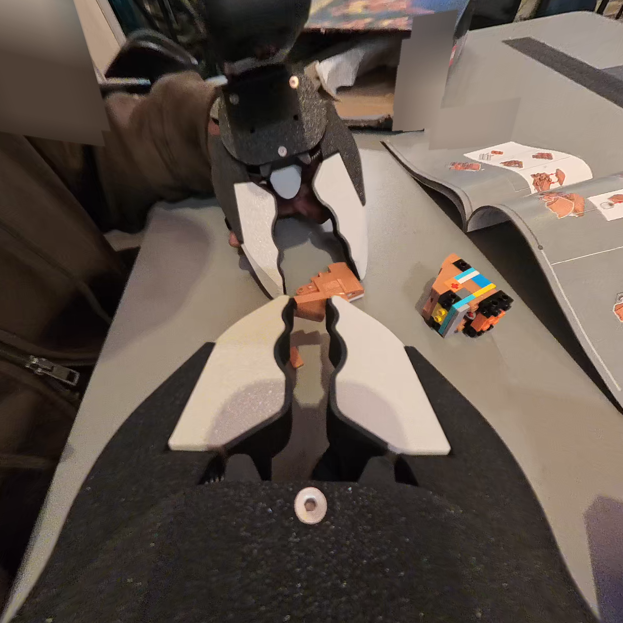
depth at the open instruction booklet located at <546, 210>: 7.6in
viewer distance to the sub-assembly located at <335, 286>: 8.1in
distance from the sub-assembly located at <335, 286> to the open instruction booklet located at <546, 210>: 6.2in
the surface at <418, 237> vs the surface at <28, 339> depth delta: 2.8in
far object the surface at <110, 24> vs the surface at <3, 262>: the surface at <110, 24>
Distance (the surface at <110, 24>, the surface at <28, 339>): 166.4in
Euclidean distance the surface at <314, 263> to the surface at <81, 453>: 8.4in
